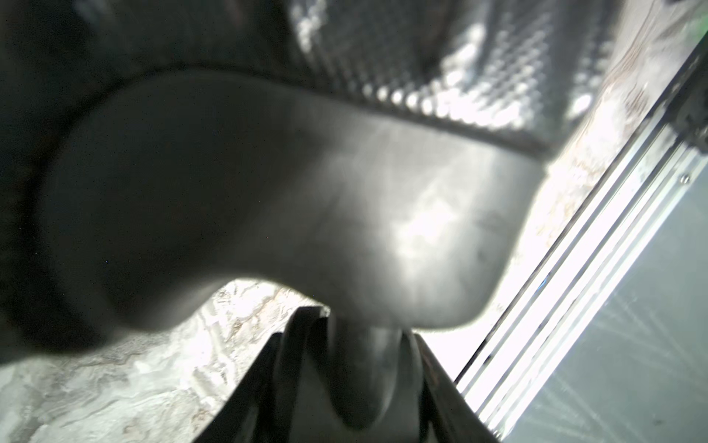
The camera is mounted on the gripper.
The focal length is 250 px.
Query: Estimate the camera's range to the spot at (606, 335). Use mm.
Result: About 294 millimeters.
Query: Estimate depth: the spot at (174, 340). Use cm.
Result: About 25 centimeters.
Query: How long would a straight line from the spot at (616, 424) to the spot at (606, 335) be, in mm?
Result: About 116 millimeters.
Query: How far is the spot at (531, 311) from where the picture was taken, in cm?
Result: About 29 centimeters.
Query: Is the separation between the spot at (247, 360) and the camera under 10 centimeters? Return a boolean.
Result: False
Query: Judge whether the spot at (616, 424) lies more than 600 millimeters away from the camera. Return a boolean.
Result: False
